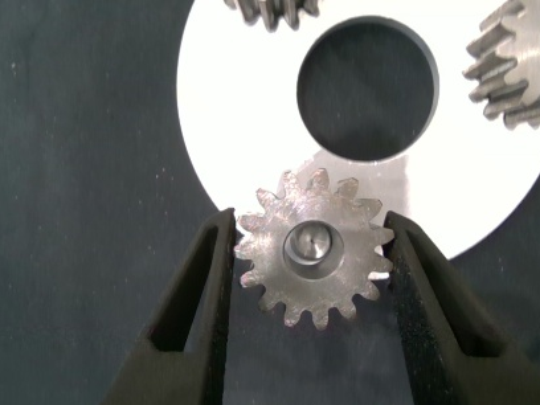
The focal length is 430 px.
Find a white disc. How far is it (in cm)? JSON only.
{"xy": [455, 180], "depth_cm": 15.5}
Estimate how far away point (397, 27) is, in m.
0.150
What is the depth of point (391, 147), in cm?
16.0
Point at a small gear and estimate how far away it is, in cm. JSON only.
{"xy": [309, 245], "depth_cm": 11.7}
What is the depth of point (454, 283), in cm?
9.5
